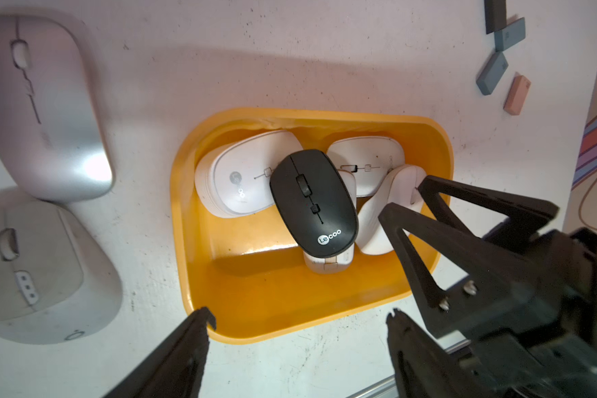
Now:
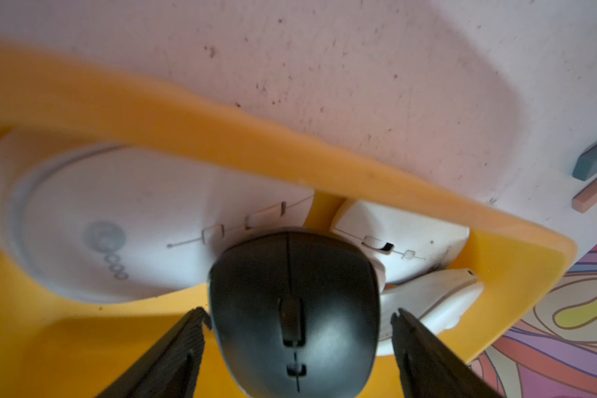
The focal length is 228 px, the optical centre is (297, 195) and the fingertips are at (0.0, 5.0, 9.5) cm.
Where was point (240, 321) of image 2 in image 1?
[285, 197]
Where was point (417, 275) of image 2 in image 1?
[381, 182]
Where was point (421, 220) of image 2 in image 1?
[362, 142]
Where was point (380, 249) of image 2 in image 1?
[353, 171]
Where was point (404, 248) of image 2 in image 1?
[363, 164]
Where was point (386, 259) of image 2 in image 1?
[356, 174]
